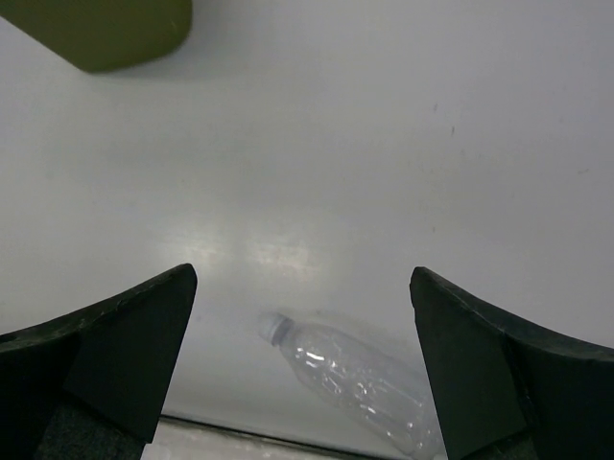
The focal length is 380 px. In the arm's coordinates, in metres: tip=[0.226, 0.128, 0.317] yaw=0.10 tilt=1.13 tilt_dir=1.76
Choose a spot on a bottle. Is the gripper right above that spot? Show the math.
Bottle: pixel (376, 388)
Where the gripper would land: (361, 305)
Error right in the image ≈ 0.013 m
Error up in the image ≈ -0.088 m
Image right, in the arm's axes = (cos(yaw), sin(yaw)) = (cos(0.10), sin(0.10)) = (0.995, 0.100)
Image up, in the arm's axes = (-sin(yaw), cos(yaw)) = (-0.100, 0.995)
Move = error right × image right + error up × image up = 0.013 × (0.995, 0.100) + (-0.088) × (-0.100, 0.995) = (0.022, -0.086) m
Goal = tip + move = (0.226, 0.128) + (0.022, -0.086) = (0.248, 0.042) m
Distance to move = √(0.022² + (-0.086)²) = 0.089 m
Lined up (within 0.02 m)? 0.089 ≥ 0.02, so no
